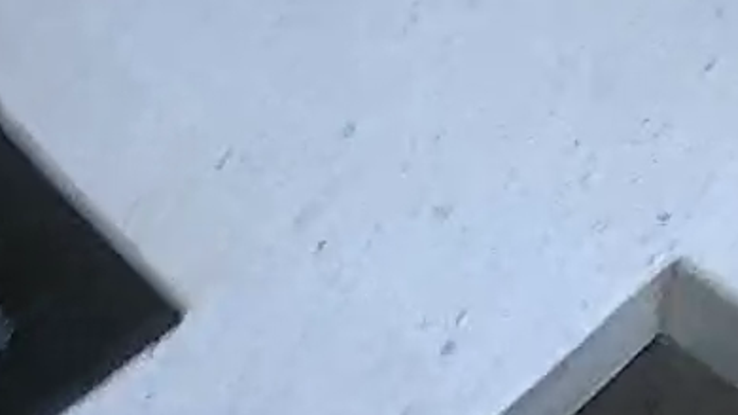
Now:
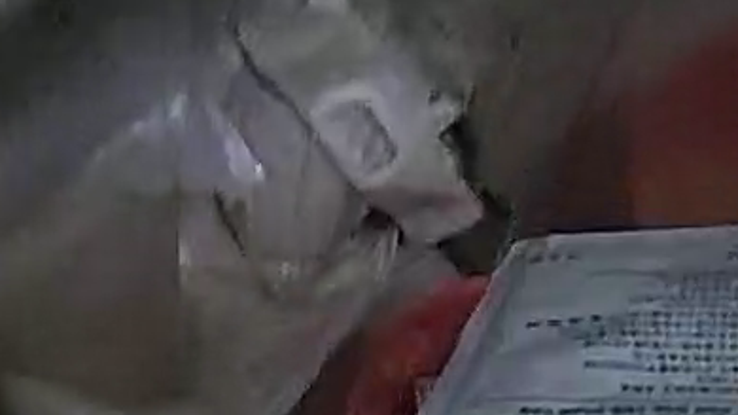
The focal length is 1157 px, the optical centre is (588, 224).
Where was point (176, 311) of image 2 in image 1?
out of view
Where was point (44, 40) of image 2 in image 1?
out of view
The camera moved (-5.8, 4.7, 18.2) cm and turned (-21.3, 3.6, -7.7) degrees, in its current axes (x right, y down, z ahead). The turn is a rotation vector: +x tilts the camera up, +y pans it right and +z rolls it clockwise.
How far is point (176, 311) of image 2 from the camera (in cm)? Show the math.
Match in image 1: out of view, so can't triangulate
Depth by eye ≈ 63.8 cm
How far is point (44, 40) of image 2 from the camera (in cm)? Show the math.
Match in image 1: out of view, so can't triangulate
Depth by eye ≈ 39.6 cm
